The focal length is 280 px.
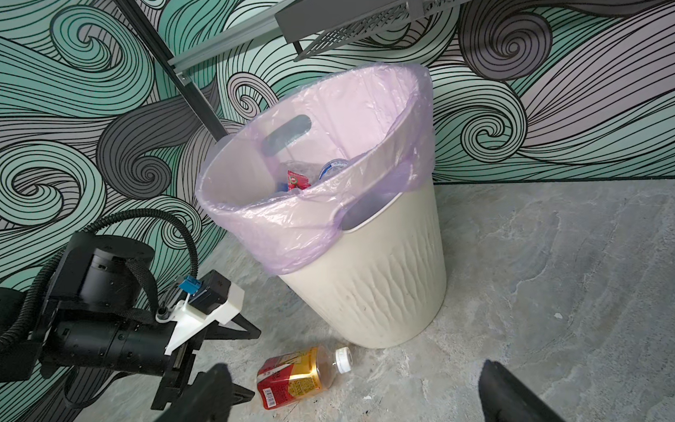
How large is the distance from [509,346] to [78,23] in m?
0.97

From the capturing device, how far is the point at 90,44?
0.65m

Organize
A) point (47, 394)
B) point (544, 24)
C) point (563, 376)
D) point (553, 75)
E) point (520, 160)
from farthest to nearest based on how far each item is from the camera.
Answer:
point (47, 394) → point (520, 160) → point (553, 75) → point (544, 24) → point (563, 376)

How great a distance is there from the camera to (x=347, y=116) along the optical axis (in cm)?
43.0

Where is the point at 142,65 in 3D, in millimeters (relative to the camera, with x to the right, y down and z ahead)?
(-474, -333, 722)

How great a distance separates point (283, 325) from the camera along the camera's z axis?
1.722ft

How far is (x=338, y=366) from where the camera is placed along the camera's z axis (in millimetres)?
419

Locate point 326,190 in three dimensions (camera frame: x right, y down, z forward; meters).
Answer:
(-0.008, -0.015, 0.218)

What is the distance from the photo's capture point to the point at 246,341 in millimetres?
535

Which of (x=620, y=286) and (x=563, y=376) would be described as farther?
(x=620, y=286)

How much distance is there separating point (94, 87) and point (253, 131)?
1.635 feet

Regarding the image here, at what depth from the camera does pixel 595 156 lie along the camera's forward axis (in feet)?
1.51

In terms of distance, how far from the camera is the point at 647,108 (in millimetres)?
390

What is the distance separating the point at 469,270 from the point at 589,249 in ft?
0.54

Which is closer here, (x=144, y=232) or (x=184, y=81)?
(x=144, y=232)

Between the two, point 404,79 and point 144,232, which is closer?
point 404,79

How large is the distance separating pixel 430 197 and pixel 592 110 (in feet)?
1.15

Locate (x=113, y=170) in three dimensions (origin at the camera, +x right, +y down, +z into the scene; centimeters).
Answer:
(-51.6, -8.6, 68.0)

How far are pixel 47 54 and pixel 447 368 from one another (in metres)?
0.90

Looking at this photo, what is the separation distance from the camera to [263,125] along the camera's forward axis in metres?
0.42

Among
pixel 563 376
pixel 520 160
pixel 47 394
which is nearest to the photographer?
pixel 563 376

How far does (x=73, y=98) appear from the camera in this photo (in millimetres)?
627

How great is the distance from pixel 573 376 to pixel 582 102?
15.02 inches
